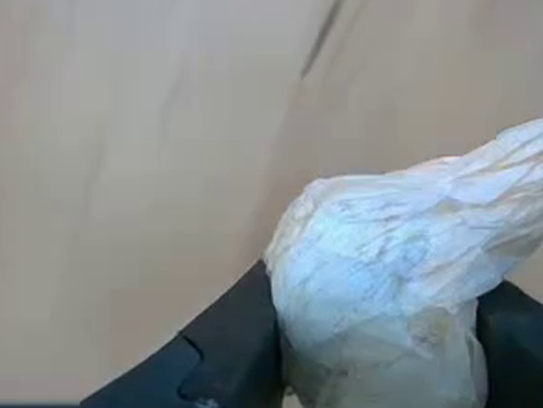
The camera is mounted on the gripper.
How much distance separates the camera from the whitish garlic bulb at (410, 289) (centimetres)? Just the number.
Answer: 8.3
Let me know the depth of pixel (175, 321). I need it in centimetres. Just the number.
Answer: 17.7
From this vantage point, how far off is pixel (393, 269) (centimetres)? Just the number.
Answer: 8.4
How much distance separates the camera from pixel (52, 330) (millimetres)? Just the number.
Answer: 175
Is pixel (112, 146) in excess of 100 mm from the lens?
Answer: Yes.
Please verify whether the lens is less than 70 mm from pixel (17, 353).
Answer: No.
